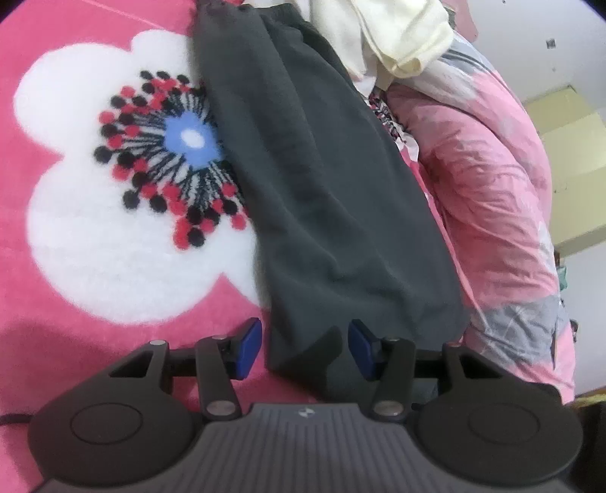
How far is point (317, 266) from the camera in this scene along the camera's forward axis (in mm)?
190

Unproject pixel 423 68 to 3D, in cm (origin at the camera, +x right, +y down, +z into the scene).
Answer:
(21.3, -34.2, 38.4)

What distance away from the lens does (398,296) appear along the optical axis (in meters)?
0.251

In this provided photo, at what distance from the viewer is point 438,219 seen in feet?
1.578

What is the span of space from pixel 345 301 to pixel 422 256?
0.158 m

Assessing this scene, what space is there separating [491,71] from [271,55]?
555mm

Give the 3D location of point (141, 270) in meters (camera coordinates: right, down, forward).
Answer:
(-0.082, 0.004, 0.128)

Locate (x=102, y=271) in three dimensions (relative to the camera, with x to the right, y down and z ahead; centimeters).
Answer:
(-9.7, 0.4, 11.3)

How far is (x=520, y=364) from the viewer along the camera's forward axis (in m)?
0.359

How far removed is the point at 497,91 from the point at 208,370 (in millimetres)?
667

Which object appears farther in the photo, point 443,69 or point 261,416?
point 443,69

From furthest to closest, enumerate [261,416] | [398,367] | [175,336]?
[175,336] > [398,367] > [261,416]

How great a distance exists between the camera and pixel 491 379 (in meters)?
0.064

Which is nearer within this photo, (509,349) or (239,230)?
(239,230)

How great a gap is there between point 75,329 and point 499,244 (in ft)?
1.819

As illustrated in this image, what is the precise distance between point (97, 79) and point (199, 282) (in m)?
0.151

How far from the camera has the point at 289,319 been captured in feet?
0.555

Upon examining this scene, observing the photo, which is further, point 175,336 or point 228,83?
point 228,83

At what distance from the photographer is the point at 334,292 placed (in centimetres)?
20.0

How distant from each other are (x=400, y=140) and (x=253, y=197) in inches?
16.40

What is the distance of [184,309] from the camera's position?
5.50 inches

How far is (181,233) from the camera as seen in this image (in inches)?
5.88

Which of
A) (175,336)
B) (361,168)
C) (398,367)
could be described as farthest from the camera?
(361,168)
